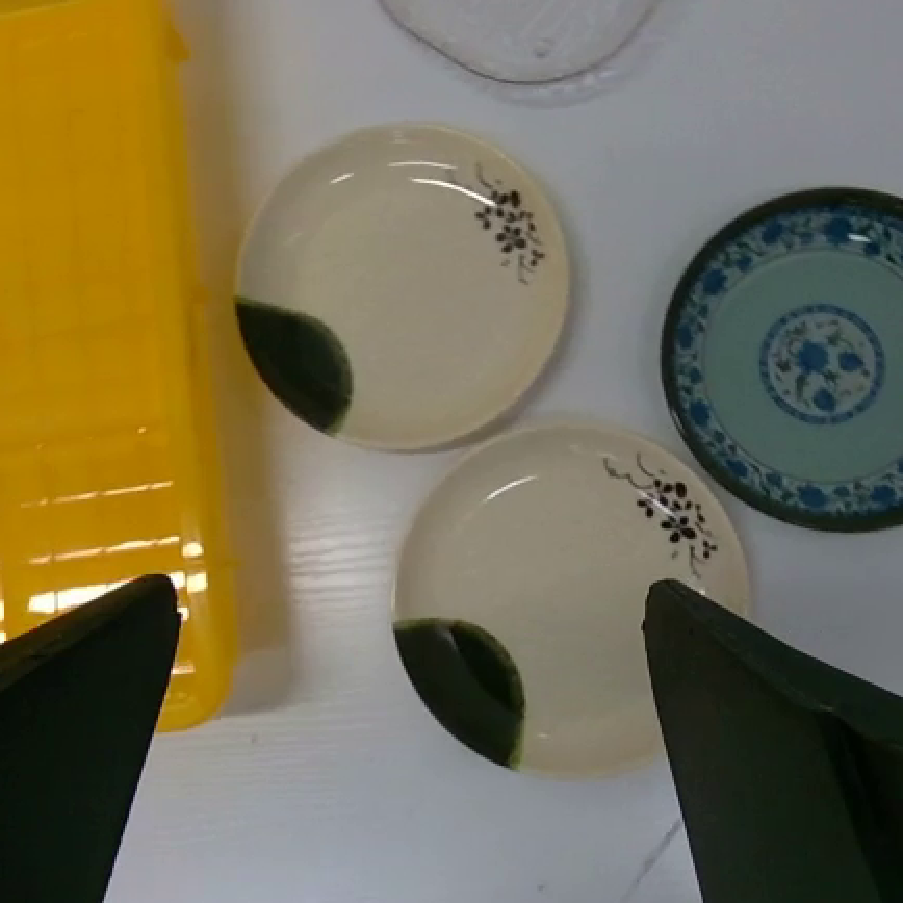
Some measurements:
Q: Measured horizontally, which side edge of the photo is a longer distance from the patterned plate near (x=843, y=344): right or left?
A: Left
Q: With the camera held level facing north, which way from centre lies the patterned plate near (x=843, y=344), east or west?
A: East
